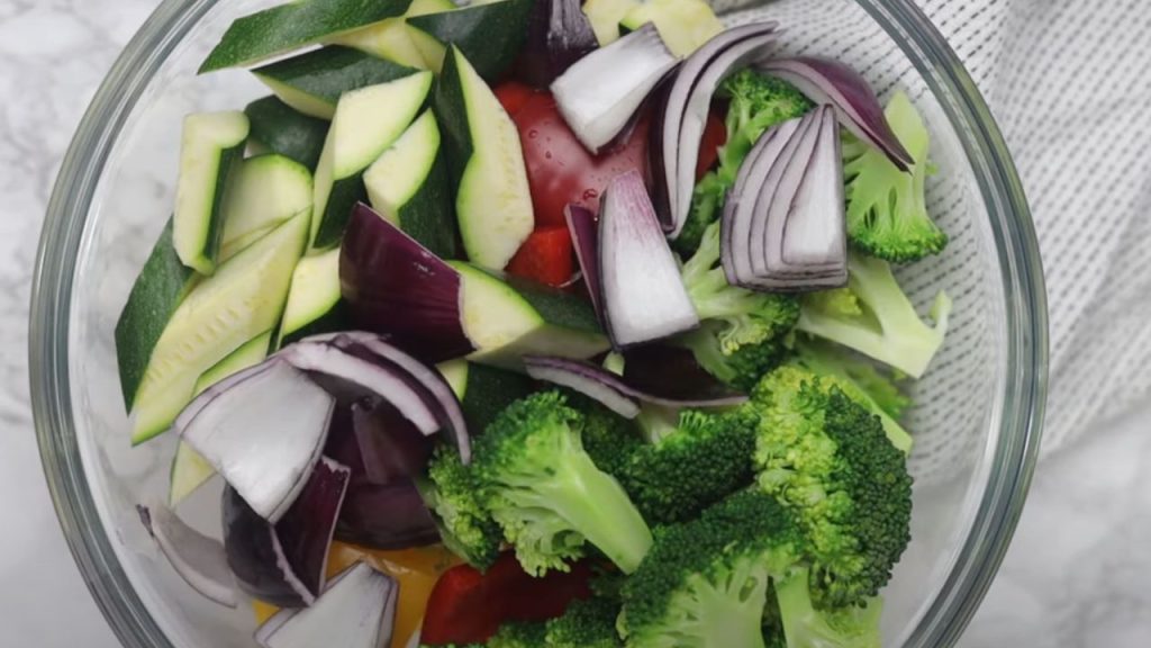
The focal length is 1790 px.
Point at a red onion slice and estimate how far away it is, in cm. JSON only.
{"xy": [625, 387], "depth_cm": 45.1}
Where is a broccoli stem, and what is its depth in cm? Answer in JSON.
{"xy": [597, 510], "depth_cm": 43.1}
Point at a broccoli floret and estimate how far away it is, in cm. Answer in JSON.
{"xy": [833, 480], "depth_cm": 43.6}
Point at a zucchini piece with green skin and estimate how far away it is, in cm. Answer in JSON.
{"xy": [217, 325], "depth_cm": 46.3}
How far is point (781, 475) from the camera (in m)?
0.437
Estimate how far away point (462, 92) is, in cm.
45.5
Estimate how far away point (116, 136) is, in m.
0.504
